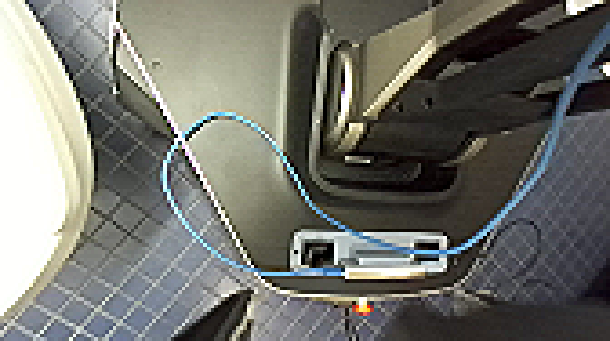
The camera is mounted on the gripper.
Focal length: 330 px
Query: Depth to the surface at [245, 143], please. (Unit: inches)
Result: 15.2
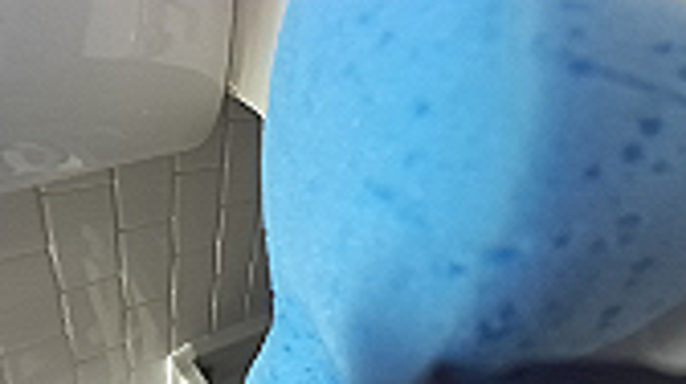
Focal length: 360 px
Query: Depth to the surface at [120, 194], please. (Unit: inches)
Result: 20.1
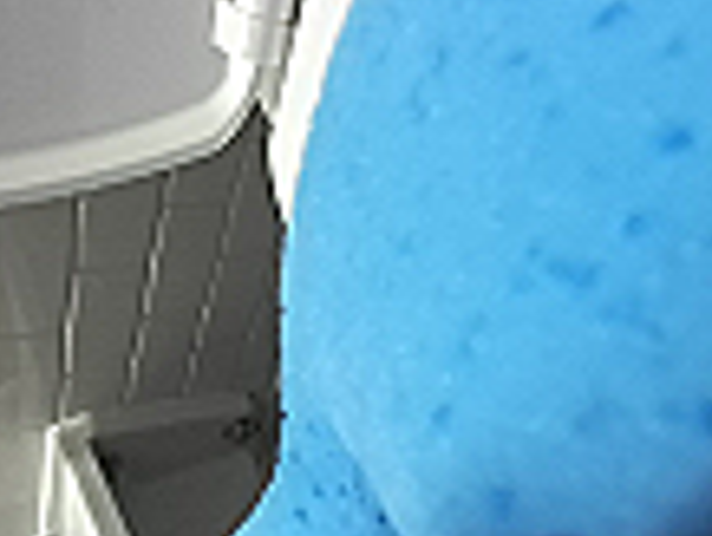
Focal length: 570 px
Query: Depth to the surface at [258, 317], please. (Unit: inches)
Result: 32.5
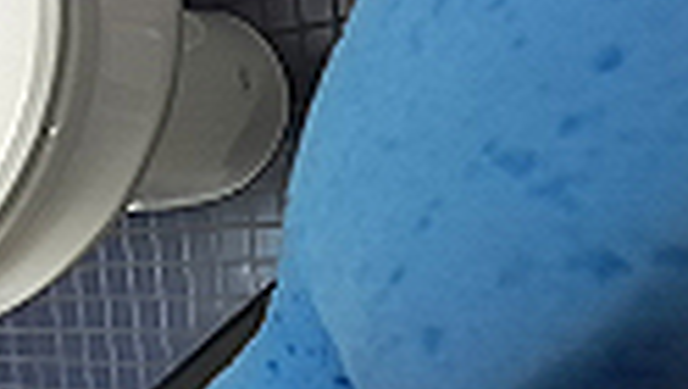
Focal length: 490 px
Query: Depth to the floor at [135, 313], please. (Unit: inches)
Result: 30.0
